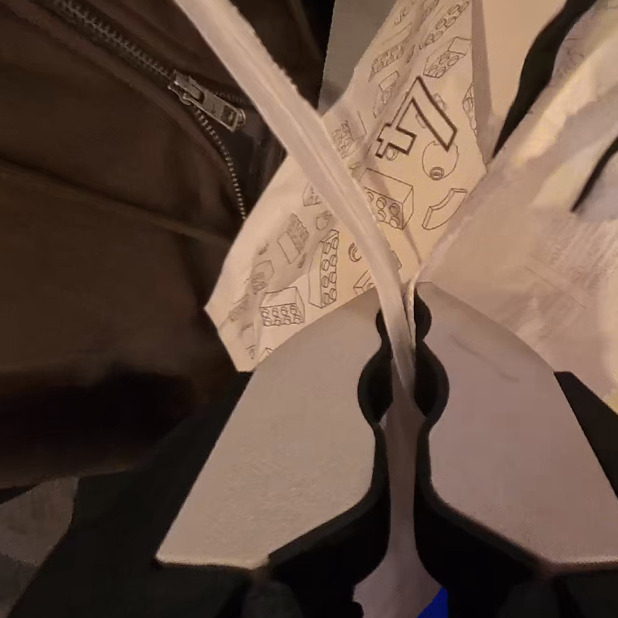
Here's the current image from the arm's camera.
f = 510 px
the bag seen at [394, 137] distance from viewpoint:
17.6 cm
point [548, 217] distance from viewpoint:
12.1 cm
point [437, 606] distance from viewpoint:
20.2 cm
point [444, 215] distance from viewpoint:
15.7 cm
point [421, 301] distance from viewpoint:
11.5 cm
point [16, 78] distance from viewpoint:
19.7 cm
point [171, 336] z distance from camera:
28.9 cm
